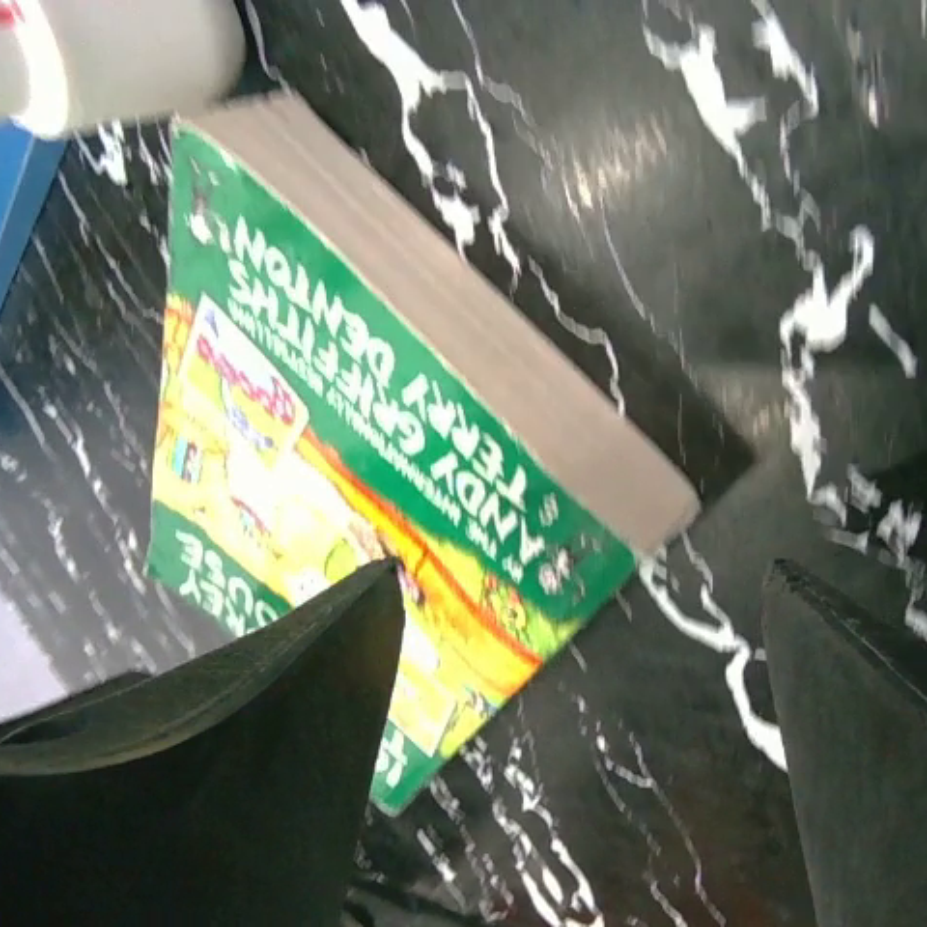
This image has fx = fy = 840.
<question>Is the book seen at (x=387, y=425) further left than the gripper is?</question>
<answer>Yes.</answer>
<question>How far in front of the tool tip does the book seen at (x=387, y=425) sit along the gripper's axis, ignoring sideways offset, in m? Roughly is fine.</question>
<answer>The approach depth from the fingertips to the book seen at (x=387, y=425) is about 0.04 metres.</answer>
